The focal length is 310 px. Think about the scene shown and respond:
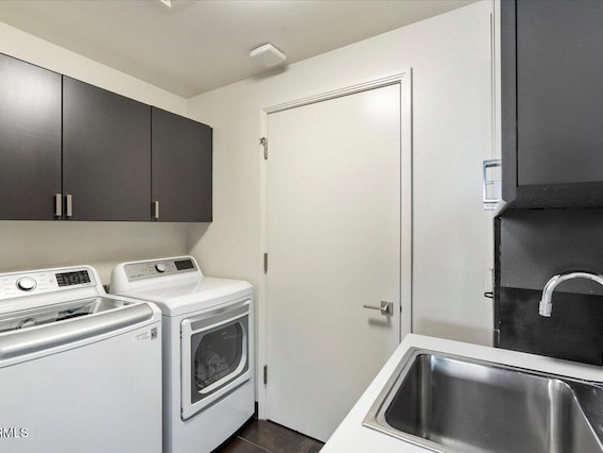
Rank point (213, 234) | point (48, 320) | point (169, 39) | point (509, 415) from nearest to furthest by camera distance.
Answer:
point (509, 415) < point (48, 320) < point (169, 39) < point (213, 234)

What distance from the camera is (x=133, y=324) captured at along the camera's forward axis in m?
1.46

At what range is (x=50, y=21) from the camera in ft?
5.32

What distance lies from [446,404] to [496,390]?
177mm

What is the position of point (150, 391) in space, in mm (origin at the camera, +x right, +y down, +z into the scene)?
(-756, 823, 1527)

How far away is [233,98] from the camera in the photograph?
2.39m

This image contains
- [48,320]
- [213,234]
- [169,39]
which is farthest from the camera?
[213,234]

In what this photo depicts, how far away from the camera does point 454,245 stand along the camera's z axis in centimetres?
162

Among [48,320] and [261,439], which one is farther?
[261,439]

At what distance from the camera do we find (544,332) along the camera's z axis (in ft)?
4.13

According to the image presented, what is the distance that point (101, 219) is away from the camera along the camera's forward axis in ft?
5.76

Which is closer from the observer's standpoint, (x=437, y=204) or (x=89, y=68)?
(x=437, y=204)

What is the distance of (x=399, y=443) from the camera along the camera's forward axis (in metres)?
0.75

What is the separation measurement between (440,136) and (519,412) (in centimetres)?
124

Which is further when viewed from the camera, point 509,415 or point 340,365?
point 340,365

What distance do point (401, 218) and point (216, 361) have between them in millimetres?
1432

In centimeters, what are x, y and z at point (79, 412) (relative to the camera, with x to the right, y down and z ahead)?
(-90, 75, 123)

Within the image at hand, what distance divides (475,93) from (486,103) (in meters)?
0.08

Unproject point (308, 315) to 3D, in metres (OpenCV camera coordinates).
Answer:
(0.04, 0.58, 2.05)

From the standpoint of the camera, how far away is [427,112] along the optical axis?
5.55ft

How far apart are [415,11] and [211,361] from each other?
228 cm

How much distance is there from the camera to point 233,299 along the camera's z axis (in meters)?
1.98

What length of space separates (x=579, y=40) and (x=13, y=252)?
95.4 inches
